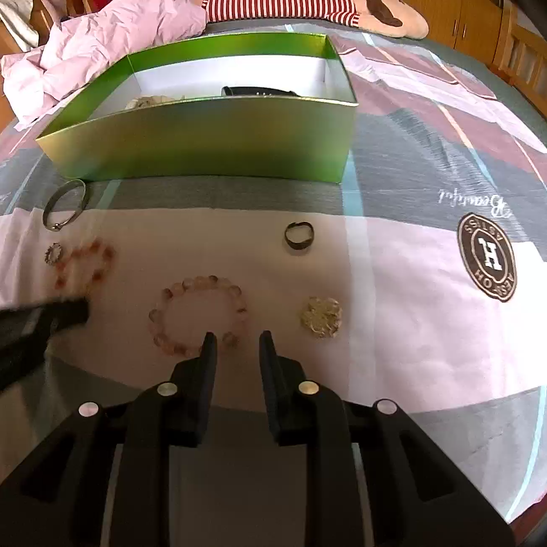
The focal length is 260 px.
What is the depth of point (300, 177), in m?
0.186
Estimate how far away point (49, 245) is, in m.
0.198
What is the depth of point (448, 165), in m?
0.174
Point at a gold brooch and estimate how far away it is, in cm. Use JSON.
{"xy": [320, 317], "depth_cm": 14.3}
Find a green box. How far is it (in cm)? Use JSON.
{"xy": [200, 139], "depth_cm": 16.7}
